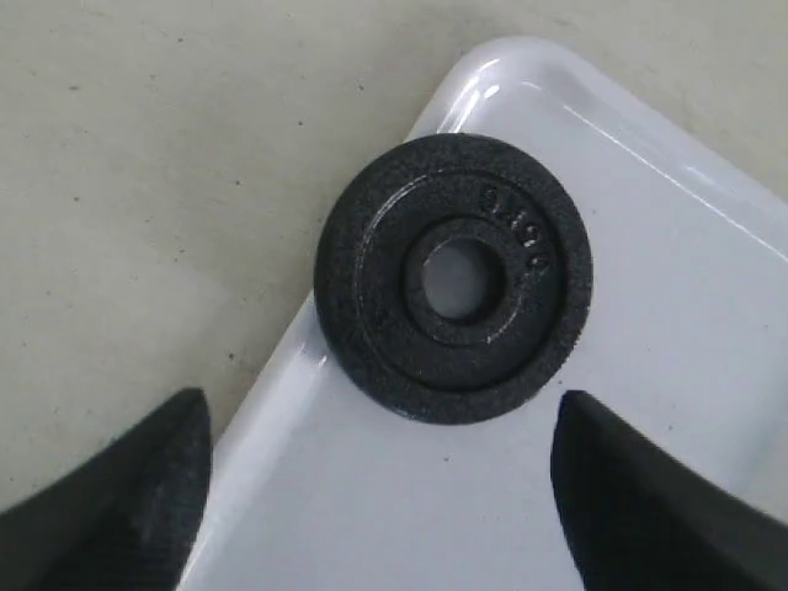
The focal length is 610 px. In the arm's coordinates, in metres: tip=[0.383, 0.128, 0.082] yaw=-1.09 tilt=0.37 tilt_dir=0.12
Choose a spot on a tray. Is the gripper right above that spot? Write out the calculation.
Tray: pixel (690, 431)
Spot straight below the gripper: (359, 374)
Offset right in the image ≈ 0.121 m
Offset up in the image ≈ -0.025 m
Image right, in the arm's axes = (cos(yaw), sin(yaw)) = (cos(-1.09), sin(-1.09)) = (0.462, -0.887)
Image up, in the arm's axes = (-sin(yaw), cos(yaw)) = (0.887, 0.462)
Move = offset right × image right + offset up × image up = 0.121 × (0.462, -0.887) + (-0.025) × (0.887, 0.462) = (0.034, -0.119) m
Goal = tip + move = (0.383, 0.128) + (0.034, -0.119) = (0.417, 0.009) m
Length of the move = √(0.034² + (-0.119)²) = 0.124 m
Lined up (within 0.02 m)? 0.124 ≥ 0.02, so no
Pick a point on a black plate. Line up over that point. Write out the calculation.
Black plate: pixel (454, 278)
Spot straight below the gripper: (359, 374)
Offset right in the image ≈ 0.030 m
Offset up in the image ≈ 0.029 m
Image right, in the arm's axes = (cos(yaw), sin(yaw)) = (cos(-1.09), sin(-1.09)) = (0.462, -0.887)
Image up, in the arm's axes = (-sin(yaw), cos(yaw)) = (0.887, 0.462)
Move = offset right × image right + offset up × image up = 0.030 × (0.462, -0.887) + 0.029 × (0.887, 0.462) = (0.040, -0.013) m
Goal = tip + move = (0.383, 0.128) + (0.040, -0.013) = (0.423, 0.115) m
Length of the move = √(0.040² + (-0.013)²) = 0.042 m
Lined up already (within 0.02 m)? 0.042 ≥ 0.02, so no
